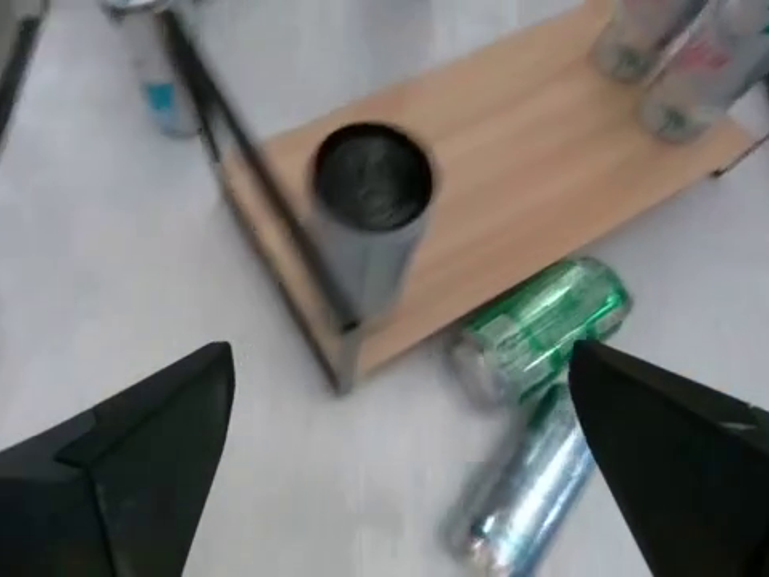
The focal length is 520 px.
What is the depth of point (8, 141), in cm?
45.3
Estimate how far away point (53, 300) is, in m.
0.41
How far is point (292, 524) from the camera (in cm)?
35.8
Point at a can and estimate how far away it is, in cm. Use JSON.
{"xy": [571, 305], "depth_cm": 35.9}
